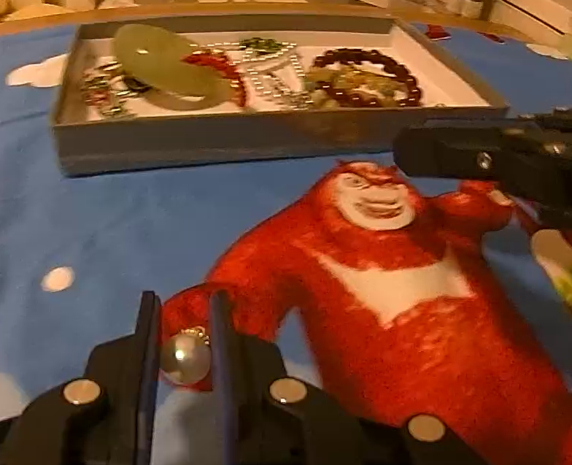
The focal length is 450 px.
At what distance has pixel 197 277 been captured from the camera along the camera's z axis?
0.605ft

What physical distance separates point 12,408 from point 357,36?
0.393m

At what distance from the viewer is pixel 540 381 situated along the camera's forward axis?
165 millimetres

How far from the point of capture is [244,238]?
20.4cm

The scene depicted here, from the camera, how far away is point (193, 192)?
22.1 centimetres

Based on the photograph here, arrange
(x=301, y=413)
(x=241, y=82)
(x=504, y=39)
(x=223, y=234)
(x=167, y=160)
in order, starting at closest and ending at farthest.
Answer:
1. (x=301, y=413)
2. (x=223, y=234)
3. (x=167, y=160)
4. (x=241, y=82)
5. (x=504, y=39)

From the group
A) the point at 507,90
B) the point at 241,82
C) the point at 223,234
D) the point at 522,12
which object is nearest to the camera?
the point at 223,234

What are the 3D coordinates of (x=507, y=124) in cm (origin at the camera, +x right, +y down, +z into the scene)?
(7.6, -3.3, 13.5)

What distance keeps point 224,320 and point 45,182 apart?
0.158 metres

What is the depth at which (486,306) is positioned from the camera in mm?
191

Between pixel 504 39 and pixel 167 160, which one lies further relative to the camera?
pixel 504 39

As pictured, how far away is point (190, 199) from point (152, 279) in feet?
0.174

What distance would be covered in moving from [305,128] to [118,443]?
19.9cm

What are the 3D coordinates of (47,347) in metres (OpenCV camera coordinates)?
(-0.087, 0.045, 0.147)

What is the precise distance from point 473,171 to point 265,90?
0.201 metres

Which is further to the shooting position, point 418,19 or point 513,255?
point 418,19

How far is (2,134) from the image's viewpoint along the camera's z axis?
23.6 cm

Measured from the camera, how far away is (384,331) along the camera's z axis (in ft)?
0.577

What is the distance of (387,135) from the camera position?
260mm

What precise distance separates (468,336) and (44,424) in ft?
0.538

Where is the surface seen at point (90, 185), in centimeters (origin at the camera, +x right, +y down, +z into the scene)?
(-10.0, -2.4, 21.5)

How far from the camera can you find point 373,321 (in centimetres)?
17.9

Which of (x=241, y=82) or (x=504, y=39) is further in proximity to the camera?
(x=504, y=39)
